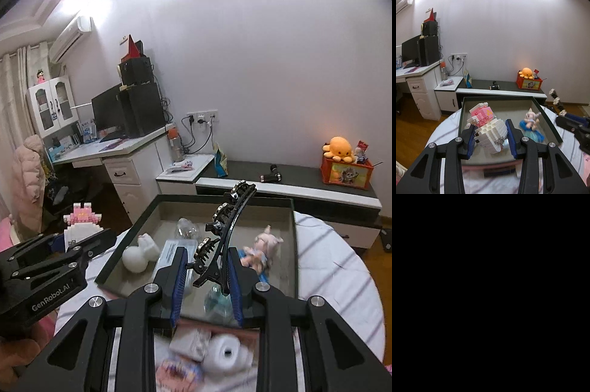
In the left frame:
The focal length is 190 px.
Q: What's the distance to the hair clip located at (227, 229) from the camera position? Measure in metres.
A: 0.12 metres
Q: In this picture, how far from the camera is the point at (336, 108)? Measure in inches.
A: 32 inches
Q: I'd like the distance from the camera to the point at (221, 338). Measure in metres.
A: 0.15 metres
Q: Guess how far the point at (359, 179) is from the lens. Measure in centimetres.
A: 77 centimetres
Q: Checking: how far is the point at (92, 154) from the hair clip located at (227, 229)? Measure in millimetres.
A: 1404 millimetres
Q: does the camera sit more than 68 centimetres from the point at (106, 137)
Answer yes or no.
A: yes
